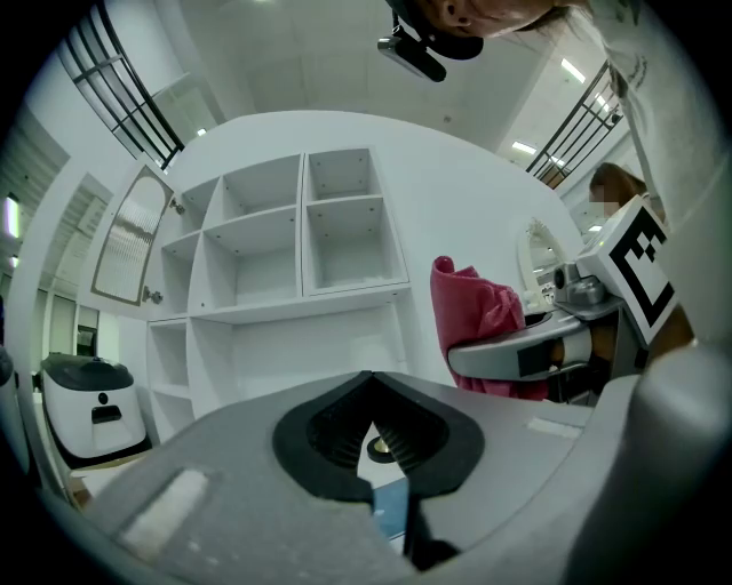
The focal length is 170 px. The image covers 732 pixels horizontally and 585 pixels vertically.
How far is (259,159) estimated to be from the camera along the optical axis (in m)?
0.95

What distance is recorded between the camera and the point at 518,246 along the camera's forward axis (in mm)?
756

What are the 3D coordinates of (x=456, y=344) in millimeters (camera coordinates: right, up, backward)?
(74, -45, -130)

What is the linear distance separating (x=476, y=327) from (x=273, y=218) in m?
0.64

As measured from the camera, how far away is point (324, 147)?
97.1cm

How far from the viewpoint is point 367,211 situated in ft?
1.92

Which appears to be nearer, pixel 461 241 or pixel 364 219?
pixel 364 219

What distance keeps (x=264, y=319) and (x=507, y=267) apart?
1121 millimetres

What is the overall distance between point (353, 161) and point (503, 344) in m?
0.84

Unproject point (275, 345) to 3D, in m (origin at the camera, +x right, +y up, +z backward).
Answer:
(-0.363, -0.221, -0.616)

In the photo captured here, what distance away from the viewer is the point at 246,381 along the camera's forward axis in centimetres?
57.2

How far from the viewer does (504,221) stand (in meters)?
0.82

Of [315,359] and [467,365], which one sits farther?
[315,359]

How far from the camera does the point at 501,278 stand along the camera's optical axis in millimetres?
715

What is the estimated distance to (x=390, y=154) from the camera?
0.96m

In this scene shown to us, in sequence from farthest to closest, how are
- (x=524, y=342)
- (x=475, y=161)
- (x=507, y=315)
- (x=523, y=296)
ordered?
(x=475, y=161) → (x=523, y=296) → (x=507, y=315) → (x=524, y=342)

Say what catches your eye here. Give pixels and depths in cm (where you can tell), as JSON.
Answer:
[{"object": "notebook", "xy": [394, 509]}, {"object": "cloth", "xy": [480, 314], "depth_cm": 12.0}]

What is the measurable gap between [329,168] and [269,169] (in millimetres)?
275
